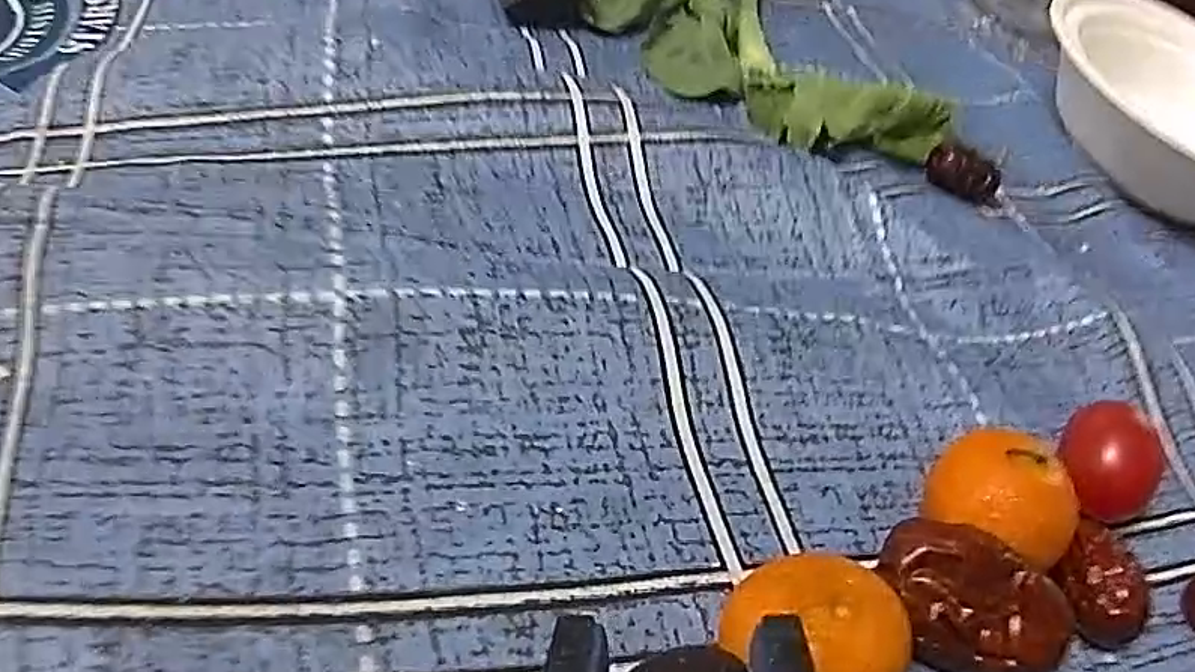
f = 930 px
How wide must the gripper open to fit around the dark wrinkled fruit at <988, 621>? Roughly is fine.
3 cm
